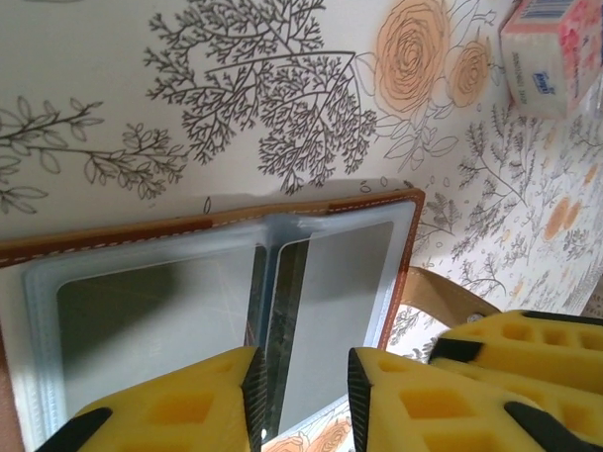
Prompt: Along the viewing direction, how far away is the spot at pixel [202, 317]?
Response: It's 10.9 cm away.

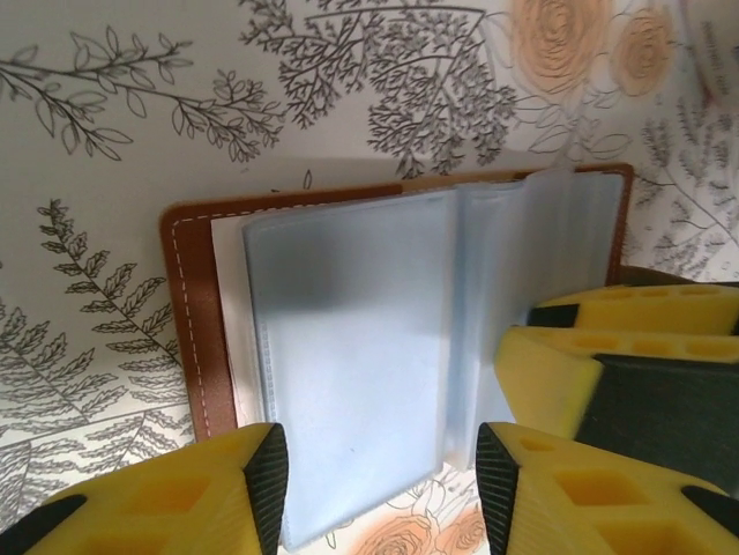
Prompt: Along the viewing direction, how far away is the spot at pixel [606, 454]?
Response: It's 7.3 cm away.

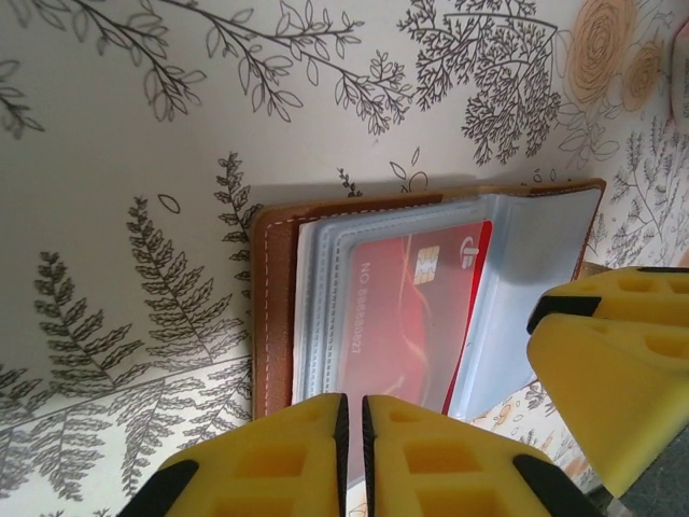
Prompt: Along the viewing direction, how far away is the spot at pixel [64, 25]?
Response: It's 6.3 cm away.

